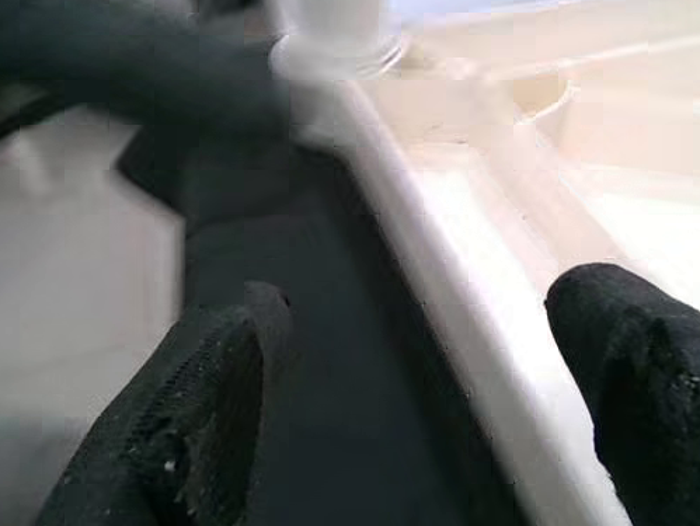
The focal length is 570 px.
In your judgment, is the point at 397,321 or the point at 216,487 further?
the point at 397,321

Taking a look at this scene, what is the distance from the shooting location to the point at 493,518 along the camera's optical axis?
0.468 ft

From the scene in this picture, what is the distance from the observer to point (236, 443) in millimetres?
78

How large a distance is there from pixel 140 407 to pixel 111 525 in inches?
0.49

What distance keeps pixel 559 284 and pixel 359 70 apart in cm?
14.6

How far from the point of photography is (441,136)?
0.738ft

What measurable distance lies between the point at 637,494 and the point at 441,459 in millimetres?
84

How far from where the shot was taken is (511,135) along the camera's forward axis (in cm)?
20.7

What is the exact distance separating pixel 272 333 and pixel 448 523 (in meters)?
0.080

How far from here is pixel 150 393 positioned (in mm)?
68

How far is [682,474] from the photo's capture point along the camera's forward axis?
63mm

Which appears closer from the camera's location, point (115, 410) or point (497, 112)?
point (115, 410)

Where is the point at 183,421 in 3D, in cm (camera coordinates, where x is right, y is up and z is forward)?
(-1.8, -1.7, 6.4)

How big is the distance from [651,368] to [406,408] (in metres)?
0.099

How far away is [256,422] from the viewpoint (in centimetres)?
8.7

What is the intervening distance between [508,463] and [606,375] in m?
0.081

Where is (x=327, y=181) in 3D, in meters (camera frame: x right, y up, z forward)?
(-0.009, 0.033, 0.226)

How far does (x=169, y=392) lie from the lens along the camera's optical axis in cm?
6.7

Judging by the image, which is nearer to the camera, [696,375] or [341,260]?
[696,375]

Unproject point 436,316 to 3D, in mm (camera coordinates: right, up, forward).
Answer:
(27, -17, 178)

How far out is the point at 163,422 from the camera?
6.3 centimetres
